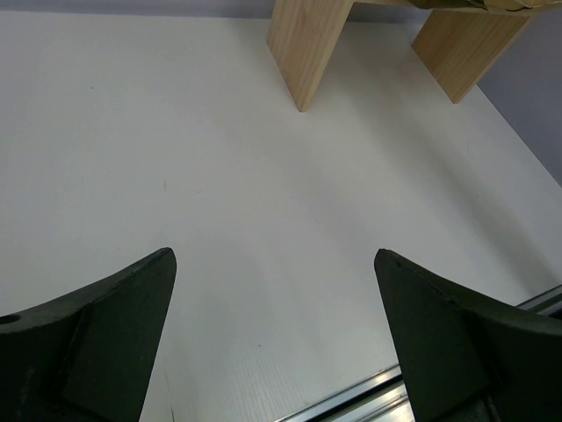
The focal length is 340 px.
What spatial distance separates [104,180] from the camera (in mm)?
446

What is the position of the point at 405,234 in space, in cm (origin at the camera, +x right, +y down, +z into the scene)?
(19.2, 3.1, 53.3)

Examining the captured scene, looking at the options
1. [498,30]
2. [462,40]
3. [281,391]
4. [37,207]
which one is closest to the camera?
[281,391]

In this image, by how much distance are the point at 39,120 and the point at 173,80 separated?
8.13 inches

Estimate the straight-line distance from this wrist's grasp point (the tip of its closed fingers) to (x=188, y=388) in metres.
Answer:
0.279

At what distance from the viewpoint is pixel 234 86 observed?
0.599 meters

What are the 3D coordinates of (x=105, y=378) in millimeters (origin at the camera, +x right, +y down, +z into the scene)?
(-47, 43, 89)

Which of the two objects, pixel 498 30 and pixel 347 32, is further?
pixel 347 32

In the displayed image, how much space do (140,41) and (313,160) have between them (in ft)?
1.218

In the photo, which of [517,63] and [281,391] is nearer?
[281,391]

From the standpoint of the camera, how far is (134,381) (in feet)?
0.351

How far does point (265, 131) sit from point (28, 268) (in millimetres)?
373

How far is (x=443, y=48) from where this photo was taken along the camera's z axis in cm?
75.6

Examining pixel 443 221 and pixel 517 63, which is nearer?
pixel 443 221

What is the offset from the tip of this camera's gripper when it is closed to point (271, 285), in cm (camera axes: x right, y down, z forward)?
(-1.2, 7.1, 28.6)

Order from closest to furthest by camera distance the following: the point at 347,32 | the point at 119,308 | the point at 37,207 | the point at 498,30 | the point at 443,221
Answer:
the point at 119,308 → the point at 37,207 → the point at 443,221 → the point at 498,30 → the point at 347,32

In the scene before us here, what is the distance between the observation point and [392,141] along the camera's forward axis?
636 mm

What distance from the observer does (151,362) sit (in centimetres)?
12.2

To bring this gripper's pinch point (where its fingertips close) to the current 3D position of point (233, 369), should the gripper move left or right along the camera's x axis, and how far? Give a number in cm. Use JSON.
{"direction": "left", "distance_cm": 5.2}

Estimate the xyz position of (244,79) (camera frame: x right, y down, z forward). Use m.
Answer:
(-0.068, -0.242, 0.615)

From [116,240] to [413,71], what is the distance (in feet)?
2.348

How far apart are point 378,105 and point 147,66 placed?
433 millimetres

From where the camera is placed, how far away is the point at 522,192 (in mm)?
663

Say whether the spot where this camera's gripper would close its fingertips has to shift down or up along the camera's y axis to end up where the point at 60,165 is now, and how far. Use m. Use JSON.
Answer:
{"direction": "up", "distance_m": 0.082}

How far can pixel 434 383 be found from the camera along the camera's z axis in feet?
0.314

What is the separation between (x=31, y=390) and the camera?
0.208 feet

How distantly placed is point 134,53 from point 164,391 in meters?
0.527
